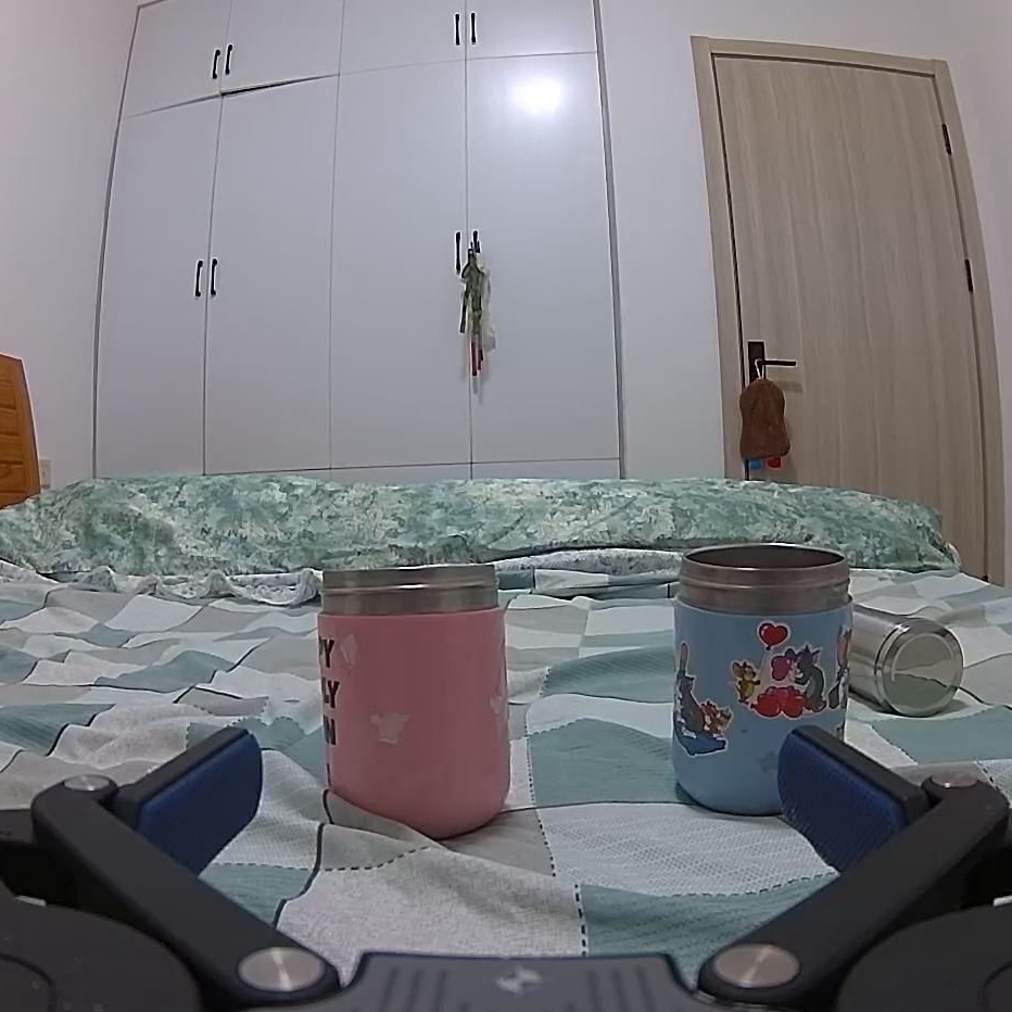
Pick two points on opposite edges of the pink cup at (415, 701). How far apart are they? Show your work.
Physical span ≈ 8.0 cm
Endpoints: (322, 706), (507, 697)
Span in pixels = sqrt((507 - 322)^2 + (706 - 697)^2) = 185 px
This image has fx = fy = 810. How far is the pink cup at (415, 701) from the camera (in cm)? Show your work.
Distance from the camera = focal length * physical span / span in pixels = 810 * 8.0 / 185 = 35.0 cm
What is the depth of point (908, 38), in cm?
231.2
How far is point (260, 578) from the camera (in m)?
1.123
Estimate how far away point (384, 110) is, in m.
2.415
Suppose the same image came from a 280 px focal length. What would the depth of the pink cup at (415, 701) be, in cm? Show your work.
Distance from the camera = focal length * physical span / span in pixels = 280 * 8.0 / 185 = 12.1 cm
